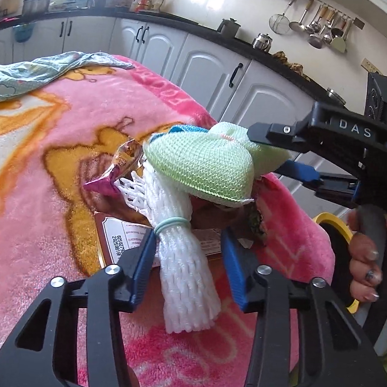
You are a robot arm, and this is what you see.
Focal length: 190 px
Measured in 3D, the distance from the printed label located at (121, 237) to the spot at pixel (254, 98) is 80.9cm.
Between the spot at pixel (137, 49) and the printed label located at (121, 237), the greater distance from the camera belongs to the spot at pixel (137, 49).
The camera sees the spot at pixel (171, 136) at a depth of 12.7cm.
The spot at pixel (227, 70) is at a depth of 72.6cm.
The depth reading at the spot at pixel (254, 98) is 72.0cm.
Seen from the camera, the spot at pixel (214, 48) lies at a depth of 70.6cm.
